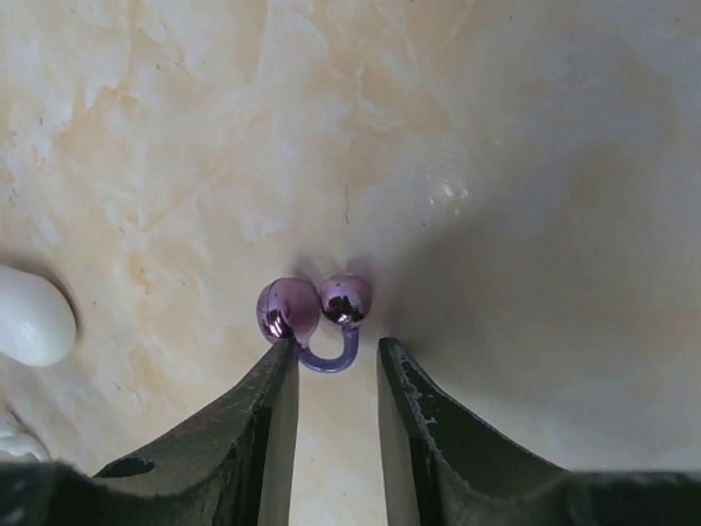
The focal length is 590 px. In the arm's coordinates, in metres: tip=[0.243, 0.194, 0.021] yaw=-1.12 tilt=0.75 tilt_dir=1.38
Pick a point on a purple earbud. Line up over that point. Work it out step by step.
Purple earbud: at (292, 306)
Where the gripper would land: (354, 338)
Error right in the picture ≈ -0.017 m
Error up in the picture ≈ 0.007 m
Picture right, in the arm's axes = (cos(yaw), sin(yaw)) = (cos(-1.12), sin(-1.12)) = (0.436, -0.900)
Picture up, in the arm's axes = (-sin(yaw), cos(yaw)) = (0.900, 0.436)
Move = error right * picture right + error up * picture up = -0.017 * (0.436, -0.900) + 0.007 * (0.900, 0.436) = (-0.001, 0.018) m
Goal = tip + move = (0.243, 0.194) + (-0.001, 0.018) = (0.242, 0.212) m
Length of the move = sqrt((-0.001)^2 + 0.018^2) = 0.018 m
Lined up before the move (within 0.02 m)? 0.018 < 0.02, so yes
